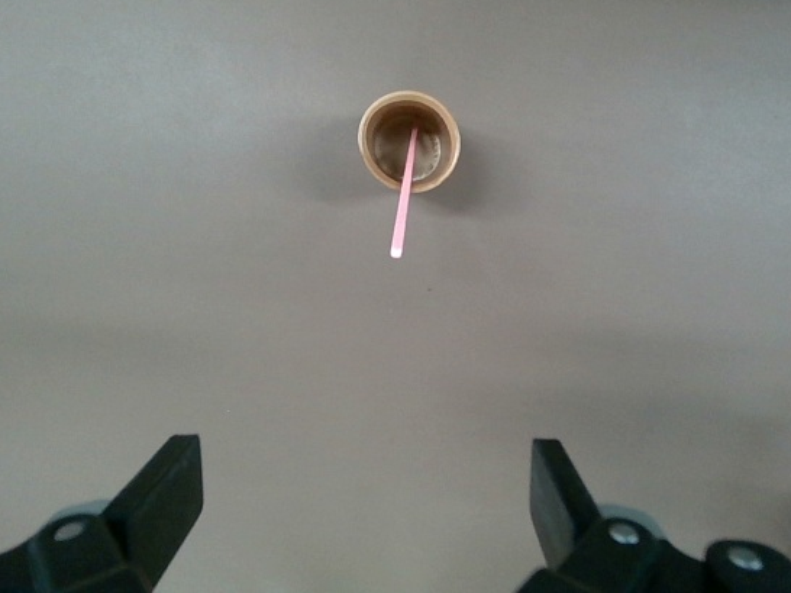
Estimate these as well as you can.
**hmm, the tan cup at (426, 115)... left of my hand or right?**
right

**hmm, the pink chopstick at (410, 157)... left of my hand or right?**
right

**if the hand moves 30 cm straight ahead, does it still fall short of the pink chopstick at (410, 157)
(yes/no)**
yes

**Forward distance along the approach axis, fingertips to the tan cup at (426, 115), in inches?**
~13.9 in

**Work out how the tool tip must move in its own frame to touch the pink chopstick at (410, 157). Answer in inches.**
right by 0.6 in / up by 3.9 in / forward by 14.0 in

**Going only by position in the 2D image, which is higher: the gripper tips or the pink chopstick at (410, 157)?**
the pink chopstick at (410, 157)

